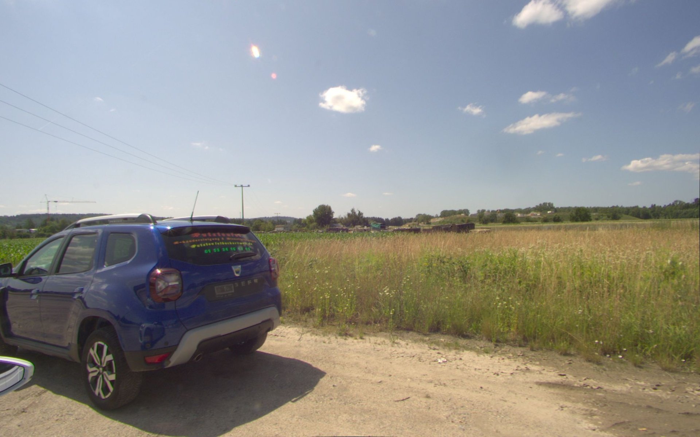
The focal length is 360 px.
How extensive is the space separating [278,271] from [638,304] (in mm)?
5066

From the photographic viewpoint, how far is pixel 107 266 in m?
3.40

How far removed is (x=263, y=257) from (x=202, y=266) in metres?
0.78

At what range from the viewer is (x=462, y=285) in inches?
255

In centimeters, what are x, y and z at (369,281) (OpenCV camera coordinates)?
(36, 100, 661)

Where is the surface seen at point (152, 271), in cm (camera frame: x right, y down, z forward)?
(-164, 37, 296)

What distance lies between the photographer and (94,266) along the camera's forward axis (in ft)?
11.0

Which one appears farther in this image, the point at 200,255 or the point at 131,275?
the point at 200,255

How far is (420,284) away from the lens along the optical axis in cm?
610

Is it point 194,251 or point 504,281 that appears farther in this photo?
point 504,281

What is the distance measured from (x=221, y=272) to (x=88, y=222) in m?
1.90

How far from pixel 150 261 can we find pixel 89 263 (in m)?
0.85

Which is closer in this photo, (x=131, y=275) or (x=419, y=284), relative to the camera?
(x=131, y=275)

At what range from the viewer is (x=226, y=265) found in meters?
3.38

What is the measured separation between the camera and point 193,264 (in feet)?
10.6

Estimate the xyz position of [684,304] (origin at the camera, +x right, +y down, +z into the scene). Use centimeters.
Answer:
(428, 98, 458)

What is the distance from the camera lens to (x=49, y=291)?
142 inches

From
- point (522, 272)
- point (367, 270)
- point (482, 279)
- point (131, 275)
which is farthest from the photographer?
point (367, 270)

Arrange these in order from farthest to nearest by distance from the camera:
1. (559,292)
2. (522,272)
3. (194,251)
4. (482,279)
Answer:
(522,272) → (482,279) → (559,292) → (194,251)

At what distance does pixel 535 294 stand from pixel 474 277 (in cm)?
101

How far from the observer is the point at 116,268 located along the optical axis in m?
3.16

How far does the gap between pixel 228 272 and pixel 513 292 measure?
4.69m

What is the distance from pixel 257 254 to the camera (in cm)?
381
